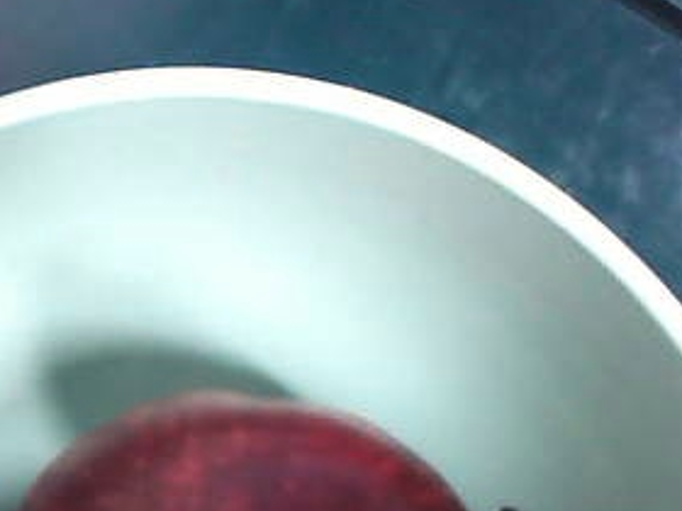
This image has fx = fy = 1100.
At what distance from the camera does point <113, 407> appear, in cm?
Approximately 16.0 cm.
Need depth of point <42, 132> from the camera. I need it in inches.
It's 4.9 in away.
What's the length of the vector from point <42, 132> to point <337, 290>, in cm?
They're about 4.7 cm apart.
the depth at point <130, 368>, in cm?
Roughly 15.8 cm.
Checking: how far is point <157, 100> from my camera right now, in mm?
125 mm.
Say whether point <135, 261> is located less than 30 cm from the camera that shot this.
yes
